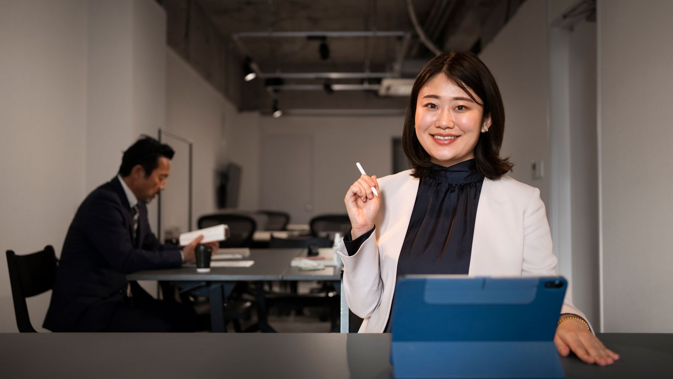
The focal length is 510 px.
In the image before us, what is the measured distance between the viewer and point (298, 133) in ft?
36.0

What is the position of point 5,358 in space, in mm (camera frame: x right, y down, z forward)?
(-644, 328, 1000)

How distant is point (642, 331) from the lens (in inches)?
99.9

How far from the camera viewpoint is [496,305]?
78 cm

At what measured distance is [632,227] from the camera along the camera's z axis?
8.75 feet

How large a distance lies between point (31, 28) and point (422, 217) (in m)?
3.20

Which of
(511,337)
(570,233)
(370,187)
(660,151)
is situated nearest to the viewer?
(511,337)

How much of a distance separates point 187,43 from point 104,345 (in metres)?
6.28

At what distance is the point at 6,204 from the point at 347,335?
2913 mm

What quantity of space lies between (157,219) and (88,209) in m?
2.45

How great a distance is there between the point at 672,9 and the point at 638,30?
0.98 ft

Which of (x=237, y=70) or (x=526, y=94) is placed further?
(x=237, y=70)

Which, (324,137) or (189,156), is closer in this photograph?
(189,156)

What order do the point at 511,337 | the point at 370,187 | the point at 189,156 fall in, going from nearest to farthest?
the point at 511,337 < the point at 370,187 < the point at 189,156

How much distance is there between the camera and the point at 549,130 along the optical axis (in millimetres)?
4047

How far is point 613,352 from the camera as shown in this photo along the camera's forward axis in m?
1.03

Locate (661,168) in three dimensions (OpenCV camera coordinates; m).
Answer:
(1.51, -0.10, 2.39)

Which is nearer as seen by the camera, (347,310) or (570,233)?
(347,310)

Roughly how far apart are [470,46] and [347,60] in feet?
10.8

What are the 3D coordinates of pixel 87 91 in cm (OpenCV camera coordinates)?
(-213, -84, 439)

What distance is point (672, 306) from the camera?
229cm

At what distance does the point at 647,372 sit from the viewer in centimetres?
92

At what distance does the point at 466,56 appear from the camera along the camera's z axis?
1.49 metres
